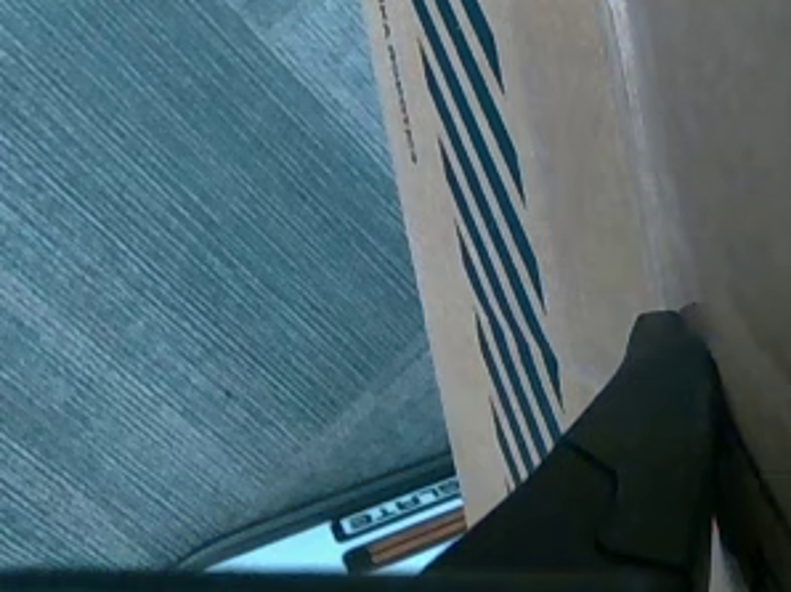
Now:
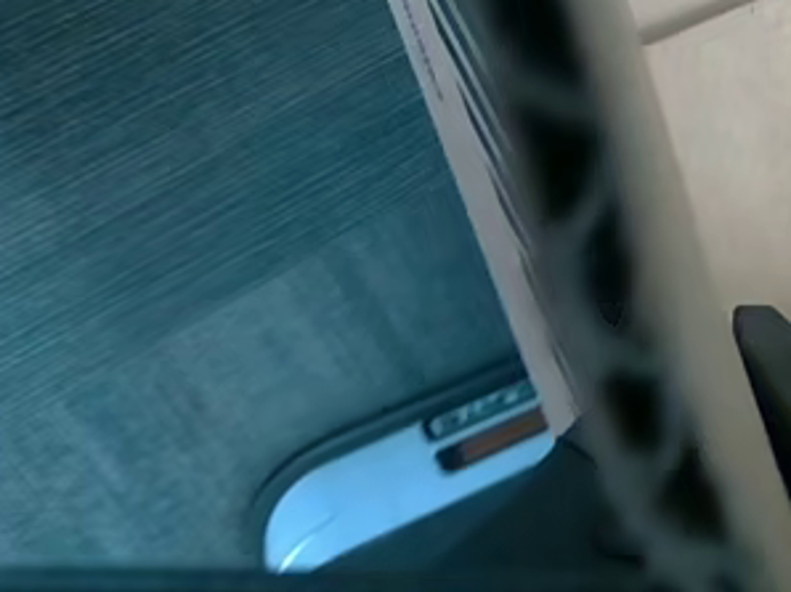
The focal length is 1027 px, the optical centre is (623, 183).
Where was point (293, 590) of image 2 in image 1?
on the gripper
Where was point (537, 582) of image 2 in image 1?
on the gripper
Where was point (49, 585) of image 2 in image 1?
on the gripper
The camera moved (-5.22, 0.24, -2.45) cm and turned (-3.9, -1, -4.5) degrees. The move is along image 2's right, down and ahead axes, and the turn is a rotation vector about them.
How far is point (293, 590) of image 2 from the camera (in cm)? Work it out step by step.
Same point in image 1: it moves with the camera, so can't triangulate
Estimated depth ~ 3.2 cm
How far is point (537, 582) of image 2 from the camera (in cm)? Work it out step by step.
Same point in image 1: it moves with the camera, so can't triangulate
Estimated depth ~ 3.2 cm
